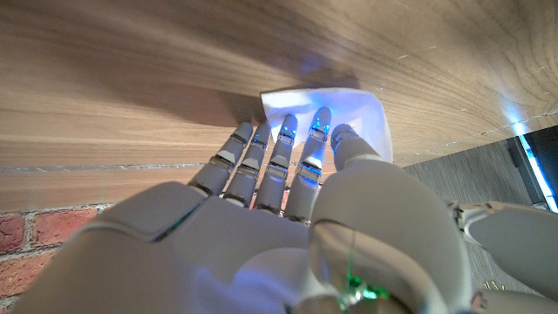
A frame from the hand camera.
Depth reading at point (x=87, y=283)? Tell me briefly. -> The camera is 4.5cm from point (x=87, y=283).
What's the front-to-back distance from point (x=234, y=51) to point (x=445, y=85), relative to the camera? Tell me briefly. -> Depth difference is 6.1cm.
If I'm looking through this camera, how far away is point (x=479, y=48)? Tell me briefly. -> The depth is 11.5cm.
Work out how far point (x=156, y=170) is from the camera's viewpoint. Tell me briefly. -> Somewhere near 20.2cm.
